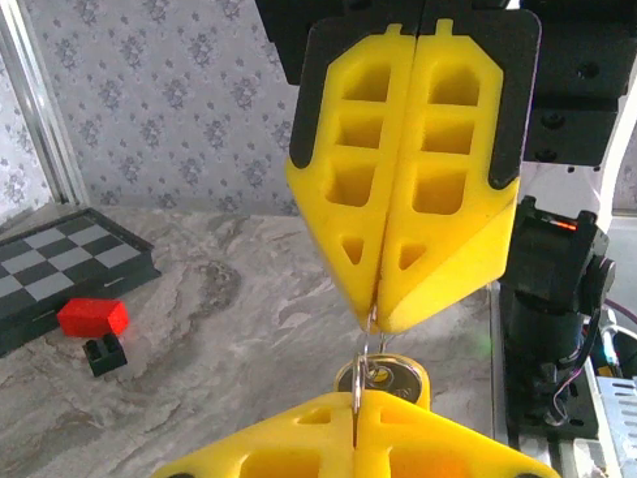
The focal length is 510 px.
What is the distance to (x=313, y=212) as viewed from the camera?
0.11 metres

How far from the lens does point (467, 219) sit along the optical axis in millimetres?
100

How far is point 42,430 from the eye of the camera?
1.474 ft

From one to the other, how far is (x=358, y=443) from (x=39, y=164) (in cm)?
97.2

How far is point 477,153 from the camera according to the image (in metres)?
0.10

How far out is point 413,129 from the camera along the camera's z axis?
0.348 feet

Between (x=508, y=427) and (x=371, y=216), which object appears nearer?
(x=371, y=216)

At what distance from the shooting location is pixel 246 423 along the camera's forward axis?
436 millimetres

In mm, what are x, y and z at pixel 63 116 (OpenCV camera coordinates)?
(-434, -209, 885)

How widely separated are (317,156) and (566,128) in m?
0.08

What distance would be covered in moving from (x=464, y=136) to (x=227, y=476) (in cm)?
7.8

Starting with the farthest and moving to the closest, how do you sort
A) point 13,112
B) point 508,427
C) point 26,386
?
point 13,112 → point 26,386 → point 508,427

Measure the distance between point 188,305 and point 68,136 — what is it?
1.618 feet

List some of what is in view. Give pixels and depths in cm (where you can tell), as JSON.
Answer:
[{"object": "black block", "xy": [107, 354], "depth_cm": 50.1}, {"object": "keyring", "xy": [365, 366]}]

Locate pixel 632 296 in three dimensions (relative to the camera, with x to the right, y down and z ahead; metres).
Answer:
(0.341, 0.062, 0.536)

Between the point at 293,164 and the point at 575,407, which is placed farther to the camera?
the point at 575,407

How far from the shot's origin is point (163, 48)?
0.78 m

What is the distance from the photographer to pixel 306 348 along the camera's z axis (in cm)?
51.1
